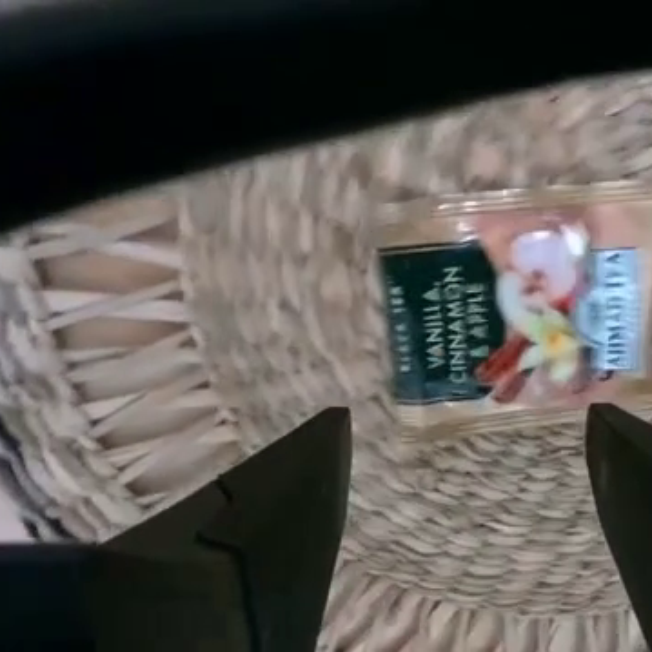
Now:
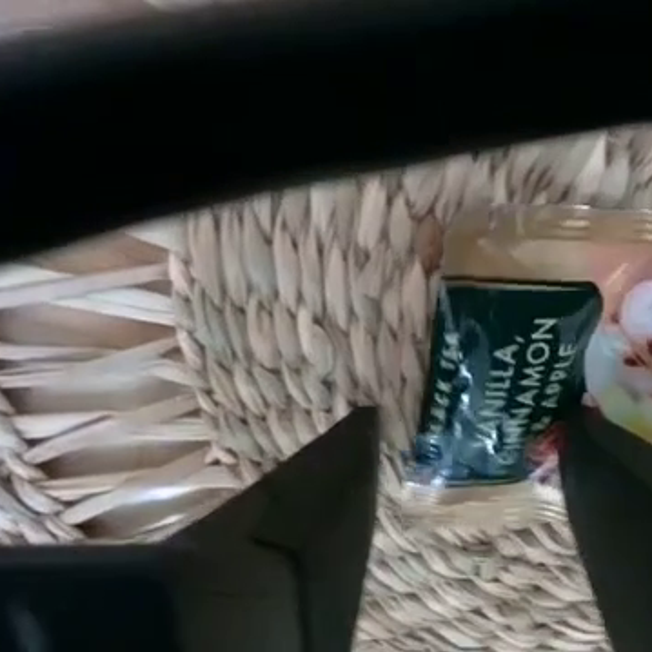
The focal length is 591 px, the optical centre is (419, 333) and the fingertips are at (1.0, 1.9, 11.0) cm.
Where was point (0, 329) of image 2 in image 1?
[72, 339]
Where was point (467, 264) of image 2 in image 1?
[390, 240]
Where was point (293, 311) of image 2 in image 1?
[264, 303]
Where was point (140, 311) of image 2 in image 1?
[164, 314]
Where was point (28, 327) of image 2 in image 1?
[90, 335]
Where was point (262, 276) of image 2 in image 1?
[242, 283]
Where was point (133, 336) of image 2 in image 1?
[160, 333]
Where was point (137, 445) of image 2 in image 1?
[166, 415]
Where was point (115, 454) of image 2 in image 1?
[151, 424]
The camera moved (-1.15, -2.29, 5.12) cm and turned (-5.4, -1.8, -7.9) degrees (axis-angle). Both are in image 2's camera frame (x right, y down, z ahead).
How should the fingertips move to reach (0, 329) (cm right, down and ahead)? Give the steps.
Same point in image 1: (72, 339)
Lens distortion: small
With the camera's turn undone = (72, 339) rotated by (5.4, 1.8, 7.9) degrees = (100, 238)
Disparity in x = 100 - 0 = 100 px
Pixels from centre = 100 - 419 = -319 px
Depth = (focal length * move right - pixels from centre * move ahead) / disparity = (591 * (-1.15) - (-319) * 5.12) / 100 = (-679.65 - (-1633.28)) / 100 = 953.63 / 100 = 9.5 cm
Right of the camera = (x - centre x) * depth / focal length = (0 - 419) * 9.5 / 591 = -6.7 cm
Down from the camera = (y - centre y) * depth / focal length = (329 - 333) * 9.5 / 591 = -0.1 cm
Offset = (right, down, depth) - fingertips = (-6.7, -0.1, 9.5) - (1.0, 1.9, 11.0) = (-7.7, -2.0, -1.5) cm
Is that point where the fingertips would close? no
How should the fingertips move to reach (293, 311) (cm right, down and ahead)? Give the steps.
Same point in image 1: (264, 303)
Lens distortion: small
With the camera's turn undone = (264, 303) rotated by (5.4, 1.8, 7.9) degrees = (292, 227)
Disparity in y = 227 - 311 = -84 px
Pixels from centre = 227 - 333 = -106 px
Depth = (focal length * move down - pixels from centre * move ahead) / disparity = (591 * (-2.29) - (-106) * 5.12) / (-84) = (-1353.39 - (-542.72)) / (-84) = -810.67 / (-84) = 9.7 cm
Right of the camera = (x - centre x) * depth / focal length = (293 - 419) * 9.7 / 591 = -2.1 cm
Down from the camera = (y - centre y) * depth / focal length = (311 - 333) * 9.7 / 591 = -0.4 cm
Offset = (right, down, depth) - fingertips = (-2.1, -0.4, 9.7) - (1.0, 1.9, 11.0) = (-3.1, -2.3, -1.3) cm
Is that point where the fingertips would close? no
